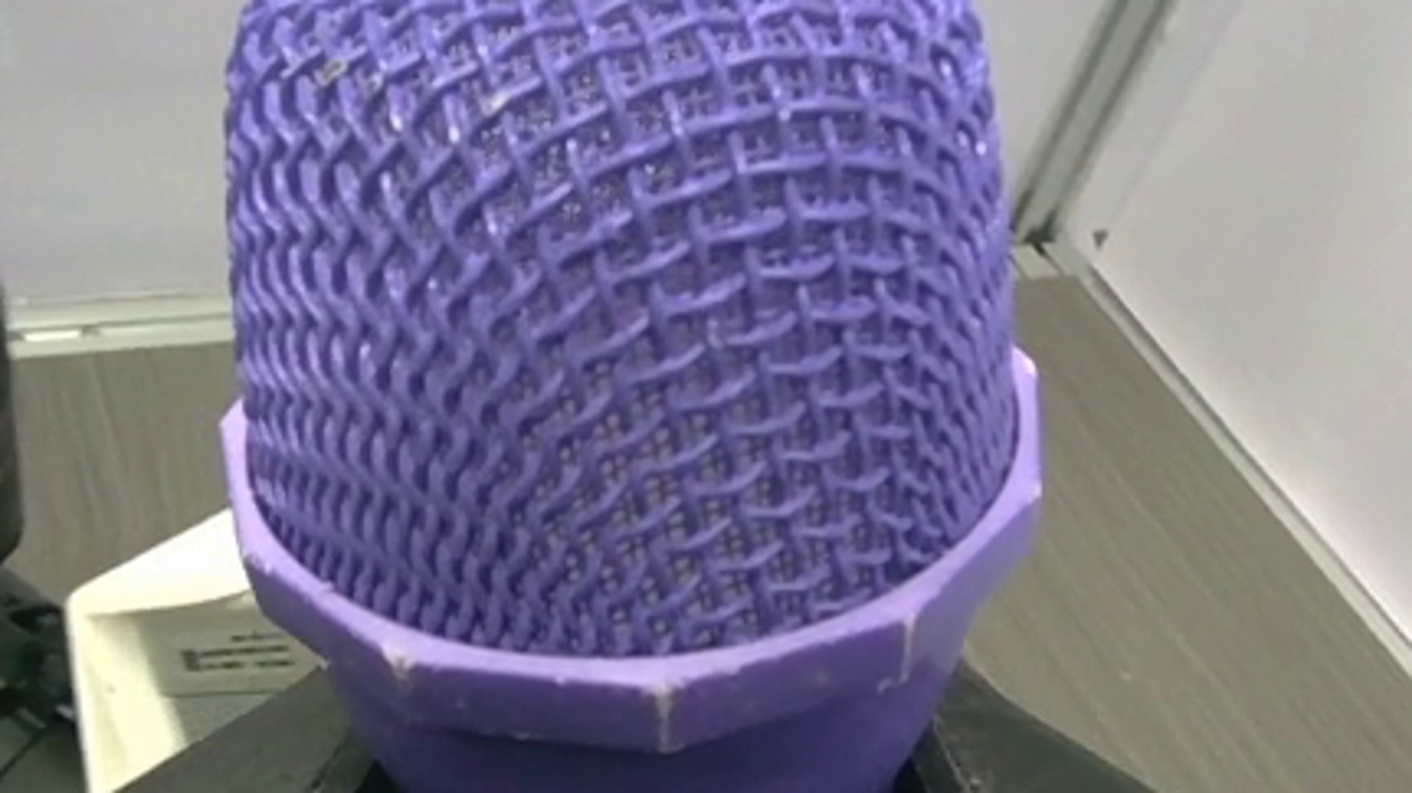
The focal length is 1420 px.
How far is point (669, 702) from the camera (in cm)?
7.5
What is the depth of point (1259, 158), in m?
0.777
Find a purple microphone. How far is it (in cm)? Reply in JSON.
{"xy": [637, 411], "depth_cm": 7.1}
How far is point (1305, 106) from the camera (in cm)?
74.7
